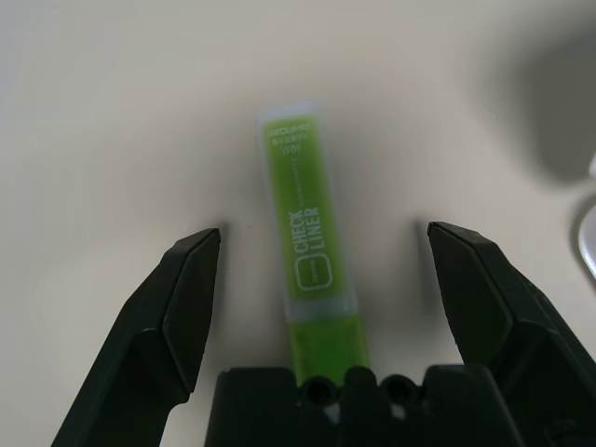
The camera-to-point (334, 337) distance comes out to 5 in.
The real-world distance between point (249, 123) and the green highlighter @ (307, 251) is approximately 2 in.
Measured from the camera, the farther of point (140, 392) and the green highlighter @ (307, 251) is the green highlighter @ (307, 251).
